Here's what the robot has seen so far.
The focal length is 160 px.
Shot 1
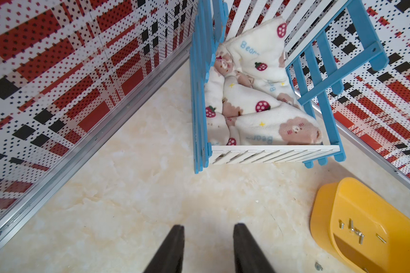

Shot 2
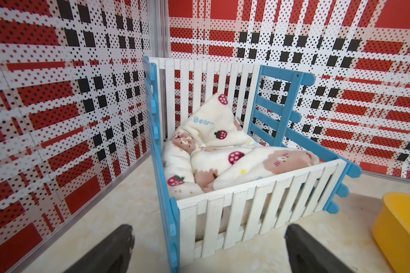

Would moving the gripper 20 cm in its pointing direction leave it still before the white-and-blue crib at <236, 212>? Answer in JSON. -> {"result": false}
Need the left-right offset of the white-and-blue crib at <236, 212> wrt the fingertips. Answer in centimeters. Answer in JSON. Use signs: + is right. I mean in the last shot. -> {"right_cm": 3.7}
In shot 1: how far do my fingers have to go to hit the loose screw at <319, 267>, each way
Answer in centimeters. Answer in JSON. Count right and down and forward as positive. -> {"right_cm": 24.3, "down_cm": 29.8, "forward_cm": 13.6}
